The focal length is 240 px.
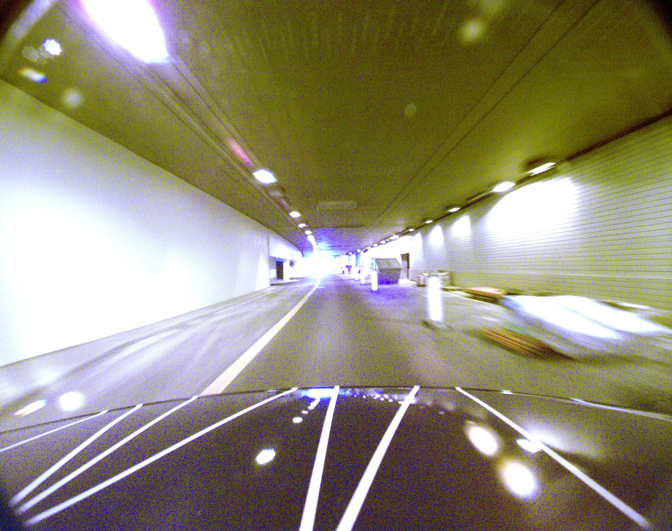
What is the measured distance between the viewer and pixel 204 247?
351 inches

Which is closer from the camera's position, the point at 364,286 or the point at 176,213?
the point at 176,213

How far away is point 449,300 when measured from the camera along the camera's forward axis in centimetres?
1028

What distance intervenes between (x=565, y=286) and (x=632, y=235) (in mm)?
1986

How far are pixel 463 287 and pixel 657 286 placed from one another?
759 centimetres

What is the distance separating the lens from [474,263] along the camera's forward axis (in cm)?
1166

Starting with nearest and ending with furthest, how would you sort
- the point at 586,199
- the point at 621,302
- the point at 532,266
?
the point at 621,302
the point at 586,199
the point at 532,266

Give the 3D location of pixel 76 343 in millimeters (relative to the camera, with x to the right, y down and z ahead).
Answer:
(-5003, 1439, 4529)

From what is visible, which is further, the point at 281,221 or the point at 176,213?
the point at 281,221

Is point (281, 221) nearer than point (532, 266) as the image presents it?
No

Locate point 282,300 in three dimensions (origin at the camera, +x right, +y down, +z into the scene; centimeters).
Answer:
(-279, 163, 1195)

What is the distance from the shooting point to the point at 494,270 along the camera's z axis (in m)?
10.2

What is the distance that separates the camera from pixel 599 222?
239 inches

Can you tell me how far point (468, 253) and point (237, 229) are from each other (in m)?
11.8

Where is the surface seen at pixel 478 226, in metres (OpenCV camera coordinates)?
(6.75, -1.97, 11.27)

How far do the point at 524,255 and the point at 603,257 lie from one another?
8.37 feet

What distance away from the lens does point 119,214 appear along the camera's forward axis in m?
5.43

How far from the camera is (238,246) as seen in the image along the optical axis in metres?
11.9

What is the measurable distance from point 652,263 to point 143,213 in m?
11.9

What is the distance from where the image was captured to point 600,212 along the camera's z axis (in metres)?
6.05

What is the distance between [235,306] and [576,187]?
12.3 metres

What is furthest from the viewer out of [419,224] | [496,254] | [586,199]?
[419,224]

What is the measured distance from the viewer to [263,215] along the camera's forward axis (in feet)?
40.1
